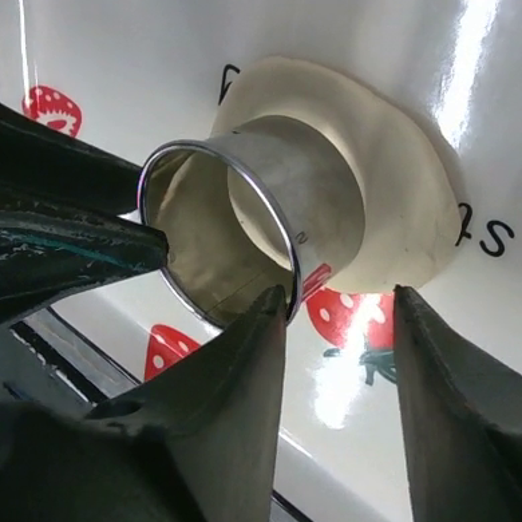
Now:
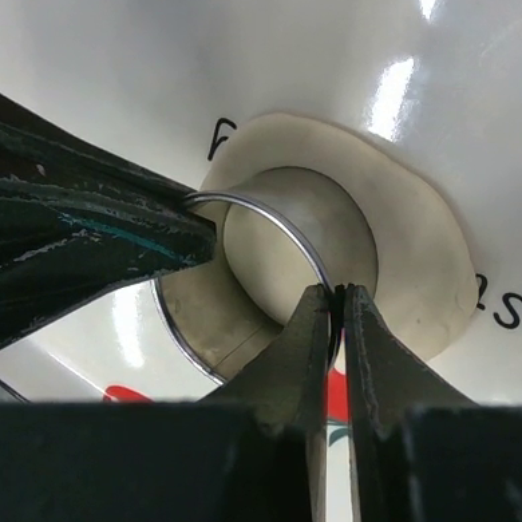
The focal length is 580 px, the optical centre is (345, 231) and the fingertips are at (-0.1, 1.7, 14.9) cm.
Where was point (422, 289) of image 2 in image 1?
[407, 220]
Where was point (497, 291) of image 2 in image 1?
[481, 219]
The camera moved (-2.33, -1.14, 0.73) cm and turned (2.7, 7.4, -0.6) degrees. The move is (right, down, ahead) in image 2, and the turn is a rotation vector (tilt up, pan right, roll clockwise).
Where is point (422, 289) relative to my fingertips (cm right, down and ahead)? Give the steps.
Match in image 1: (407, 220)
Lens distortion: small
Without the rotation = (407, 220) rotated by (-2.7, -7.4, 0.6) degrees = (332, 248)
Shift in x = 332 - 422 = -90 px
Pixels from centre = 332 - 345 = -13 px
Depth = (focal length * move right - pixels from centre * move ahead) / shift = (580 * (-2.33) - (-13) * 0.73) / (-90) = (-1351.4 - (-9.49)) / (-90) = -1341.91 / (-90) = 14.9 cm
Right of the camera = (x - centre x) * depth / focal length = (422 - 345) * 14.9 / 580 = 2.0 cm
Down from the camera = (y - centre y) * depth / focal length = (289 - 231) * 14.9 / 580 = 1.5 cm
Offset = (right, down, depth) - fingertips = (2.0, 1.5, 14.9) - (-0.1, 1.7, 14.9) = (2.1, -0.2, 0.0) cm
Between the fingers? maybe
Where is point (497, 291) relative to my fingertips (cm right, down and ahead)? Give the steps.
Match in image 1: (481, 219)
Lens distortion: small
Without the rotation = (481, 219) rotated by (-2.7, -7.4, 0.6) degrees = (404, 247)
Shift in x = 404 - 497 = -93 px
Pixels from centre = 404 - 345 = 59 px
Depth = (focal length * move right - pixels from centre * move ahead) / shift = (580 * (-2.33) - 59 * 0.73) / (-93) = (-1351.4 - 43.07) / (-93) = -1394.47 / (-93) = 15.0 cm
Right of the camera = (x - centre x) * depth / focal length = (497 - 345) * 15.0 / 580 = 3.9 cm
Down from the camera = (y - centre y) * depth / focal length = (291 - 231) * 15.0 / 580 = 1.6 cm
Offset = (right, down, depth) - fingertips = (3.9, 1.6, 15.0) - (-0.1, 1.7, 14.9) = (4.0, -0.1, 0.1) cm
Between the fingers? maybe
